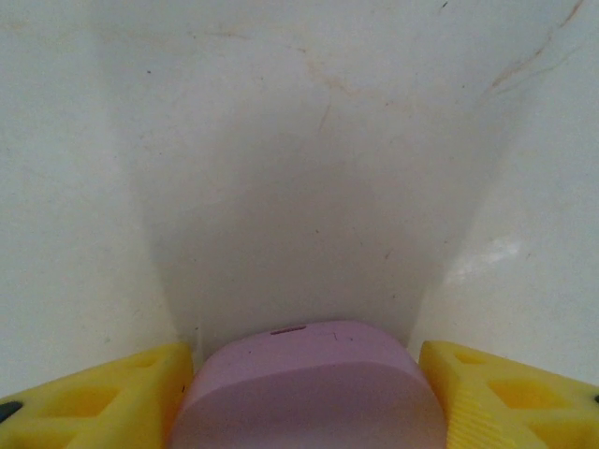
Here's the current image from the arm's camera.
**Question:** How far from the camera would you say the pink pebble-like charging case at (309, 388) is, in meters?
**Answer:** 0.073 m

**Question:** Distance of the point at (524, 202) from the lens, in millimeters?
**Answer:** 91 mm

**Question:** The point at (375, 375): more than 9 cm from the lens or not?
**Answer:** no

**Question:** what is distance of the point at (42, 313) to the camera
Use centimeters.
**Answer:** 9.0 cm

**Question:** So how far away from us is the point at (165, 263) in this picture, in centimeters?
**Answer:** 8.9 cm

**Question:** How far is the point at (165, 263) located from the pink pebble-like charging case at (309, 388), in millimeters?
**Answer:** 45 mm

